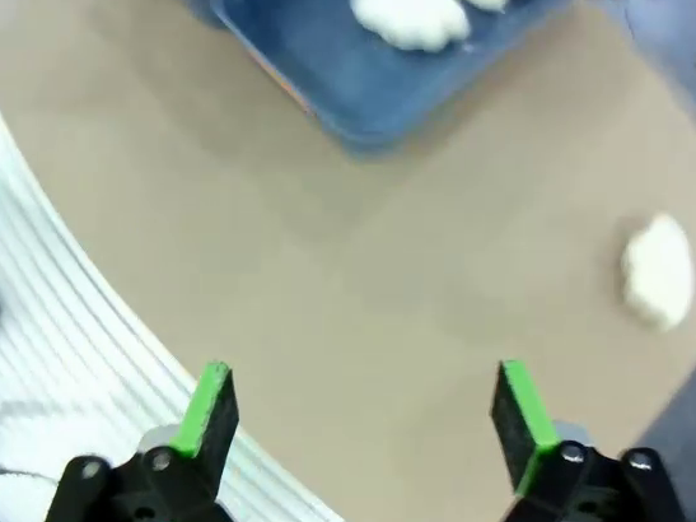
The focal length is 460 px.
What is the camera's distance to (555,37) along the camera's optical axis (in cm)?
41.4

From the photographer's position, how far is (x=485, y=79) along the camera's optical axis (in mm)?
411

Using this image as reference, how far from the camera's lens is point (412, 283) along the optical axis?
0.402m

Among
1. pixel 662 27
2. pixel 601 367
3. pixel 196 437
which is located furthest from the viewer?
pixel 662 27

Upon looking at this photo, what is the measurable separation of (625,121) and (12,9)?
74.5 cm

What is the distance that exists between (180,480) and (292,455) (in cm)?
33.9

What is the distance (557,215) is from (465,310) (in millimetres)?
128

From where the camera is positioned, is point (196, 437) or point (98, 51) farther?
point (98, 51)

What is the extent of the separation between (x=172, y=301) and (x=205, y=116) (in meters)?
0.176

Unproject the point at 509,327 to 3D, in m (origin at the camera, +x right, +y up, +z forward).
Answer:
(0.147, -0.061, 0.400)

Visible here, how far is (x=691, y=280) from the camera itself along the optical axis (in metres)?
0.402

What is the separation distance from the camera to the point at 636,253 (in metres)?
0.376

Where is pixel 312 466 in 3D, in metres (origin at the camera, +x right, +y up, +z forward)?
(-0.033, -0.189, 0.396)

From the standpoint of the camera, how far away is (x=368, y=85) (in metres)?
0.401

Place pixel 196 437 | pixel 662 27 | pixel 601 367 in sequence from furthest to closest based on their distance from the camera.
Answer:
pixel 662 27 → pixel 601 367 → pixel 196 437

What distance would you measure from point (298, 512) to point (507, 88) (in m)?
0.553

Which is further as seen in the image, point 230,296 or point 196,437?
point 230,296

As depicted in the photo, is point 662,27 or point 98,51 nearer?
point 98,51

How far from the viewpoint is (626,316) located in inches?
15.78

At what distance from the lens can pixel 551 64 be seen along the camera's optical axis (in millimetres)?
412

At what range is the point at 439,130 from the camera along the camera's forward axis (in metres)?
0.408

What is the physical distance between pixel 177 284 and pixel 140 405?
0.248 m

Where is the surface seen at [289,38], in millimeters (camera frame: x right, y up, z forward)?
(-55, 212, 404)
